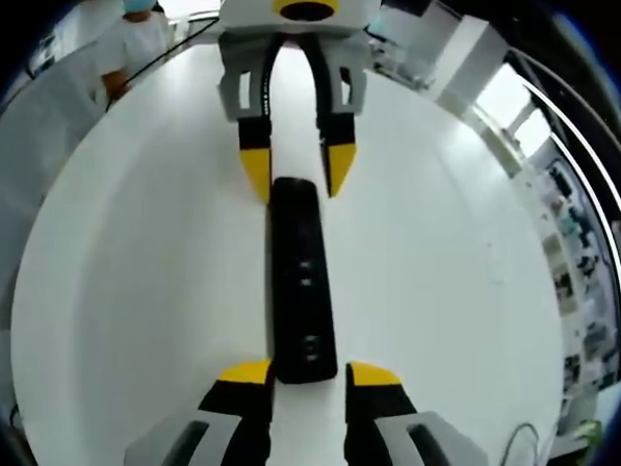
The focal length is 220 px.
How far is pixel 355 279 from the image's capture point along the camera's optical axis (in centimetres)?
16.2

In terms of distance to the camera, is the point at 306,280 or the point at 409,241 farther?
the point at 409,241

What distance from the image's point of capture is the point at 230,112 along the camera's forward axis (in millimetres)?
125

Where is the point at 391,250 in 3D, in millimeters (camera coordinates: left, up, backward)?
(-73, -15, -189)

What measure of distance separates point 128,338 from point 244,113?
0.165 m

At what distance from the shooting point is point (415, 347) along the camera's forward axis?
14.6 centimetres

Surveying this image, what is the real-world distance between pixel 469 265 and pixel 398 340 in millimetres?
156

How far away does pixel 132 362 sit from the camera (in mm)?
85

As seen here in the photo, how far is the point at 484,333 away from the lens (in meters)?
0.176

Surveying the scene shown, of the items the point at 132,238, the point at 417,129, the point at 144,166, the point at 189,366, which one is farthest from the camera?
the point at 417,129

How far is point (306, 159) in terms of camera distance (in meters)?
0.217

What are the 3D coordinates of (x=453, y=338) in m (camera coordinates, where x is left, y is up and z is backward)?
(-0.138, -0.097, -0.161)

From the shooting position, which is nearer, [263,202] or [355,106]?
[355,106]

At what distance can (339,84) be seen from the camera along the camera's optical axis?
0.123 m

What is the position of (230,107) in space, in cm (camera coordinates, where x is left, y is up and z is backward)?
(5.2, 8.5, -12.3)

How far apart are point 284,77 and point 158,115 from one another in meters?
0.243

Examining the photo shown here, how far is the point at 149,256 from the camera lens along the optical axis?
0.124 m

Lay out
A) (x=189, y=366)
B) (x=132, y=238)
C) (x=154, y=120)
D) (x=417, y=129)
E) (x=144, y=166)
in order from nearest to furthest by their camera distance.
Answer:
1. (x=189, y=366)
2. (x=132, y=238)
3. (x=144, y=166)
4. (x=154, y=120)
5. (x=417, y=129)

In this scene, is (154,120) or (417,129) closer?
(154,120)

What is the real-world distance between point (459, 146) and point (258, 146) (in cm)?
57.2

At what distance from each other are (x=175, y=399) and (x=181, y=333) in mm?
44

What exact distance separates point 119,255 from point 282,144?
186 mm

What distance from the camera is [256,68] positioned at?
0.112m
